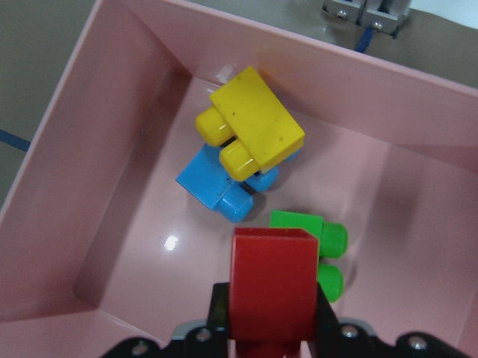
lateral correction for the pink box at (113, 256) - Left.
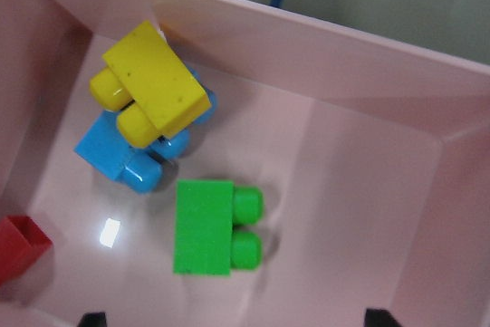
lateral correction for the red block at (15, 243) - Left.
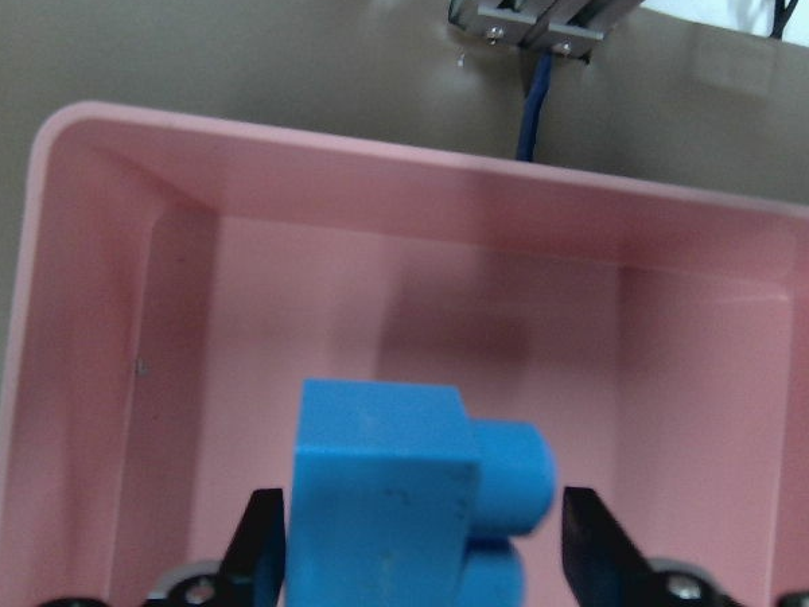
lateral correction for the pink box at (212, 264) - Left.
